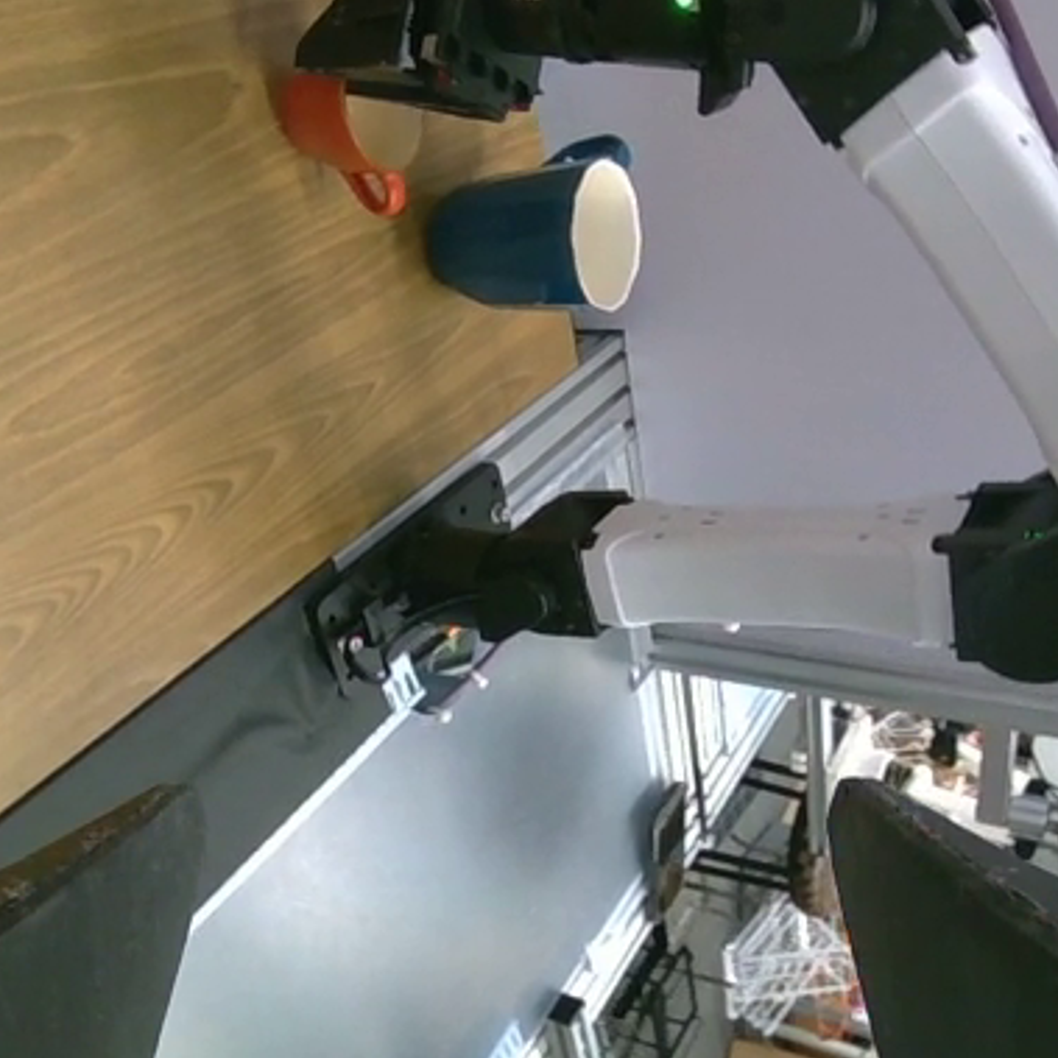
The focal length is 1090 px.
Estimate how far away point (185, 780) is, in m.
0.570
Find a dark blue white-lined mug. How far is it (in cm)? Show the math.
Pixel: (534, 233)
Edges: (425, 224), (640, 224)
Apparent span = 640 - 425 = 215 px
Real span ≈ 13.1 cm
Distance = focal length · real span / apparent span = 1090 · 13.1 / 215 = 66.4 cm
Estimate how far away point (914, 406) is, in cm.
80.1
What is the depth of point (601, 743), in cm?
98.6
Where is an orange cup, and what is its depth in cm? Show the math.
Pixel: (333, 127)
Edges: (277, 112), (405, 166)
Apparent span = √((405 - 277)² + (166 - 112)²) = 139 px
Real span ≈ 7.0 cm
Distance = focal length · real span / apparent span = 1090 · 7.0 / 139 = 54.9 cm
